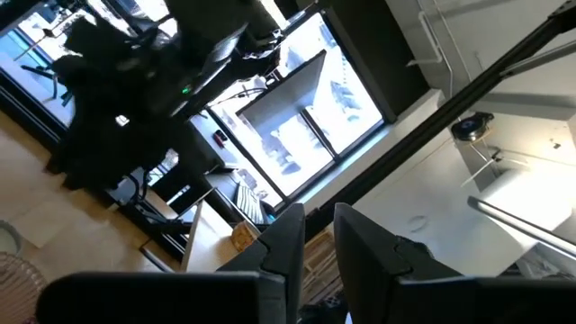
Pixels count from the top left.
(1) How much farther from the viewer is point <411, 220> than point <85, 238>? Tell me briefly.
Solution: Around 2.83m, I think.
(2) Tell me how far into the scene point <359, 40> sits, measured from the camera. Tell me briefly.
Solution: Close to 3.24m.
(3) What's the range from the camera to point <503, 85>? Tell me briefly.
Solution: Around 2.75m.
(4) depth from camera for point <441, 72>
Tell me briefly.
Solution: Approximately 3.23m.
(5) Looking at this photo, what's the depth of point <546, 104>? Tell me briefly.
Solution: Roughly 2.46m.
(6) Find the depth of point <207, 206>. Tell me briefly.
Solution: Roughly 0.52m from the viewpoint.
